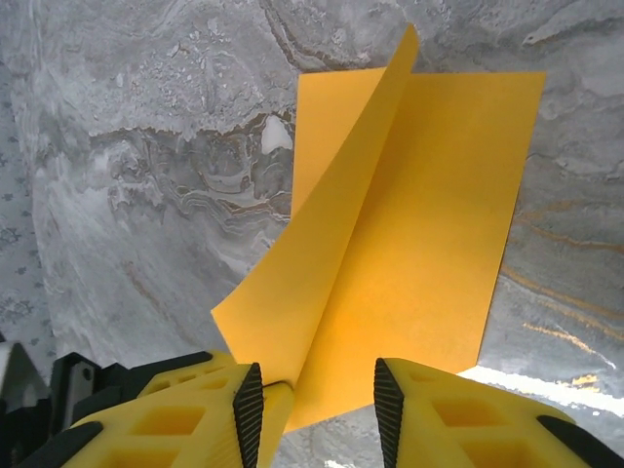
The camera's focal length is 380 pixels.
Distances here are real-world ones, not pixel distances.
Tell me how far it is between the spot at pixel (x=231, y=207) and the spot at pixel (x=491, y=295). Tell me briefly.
I'd say 5.6 in.
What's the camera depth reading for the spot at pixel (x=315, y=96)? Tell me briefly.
About 6.4 in from the camera.
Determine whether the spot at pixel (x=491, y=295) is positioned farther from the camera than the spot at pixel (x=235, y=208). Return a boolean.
false
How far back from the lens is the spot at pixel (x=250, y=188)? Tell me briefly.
Somewhere near 7.9 in.
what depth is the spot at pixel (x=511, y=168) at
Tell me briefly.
Maybe 4.5 in.
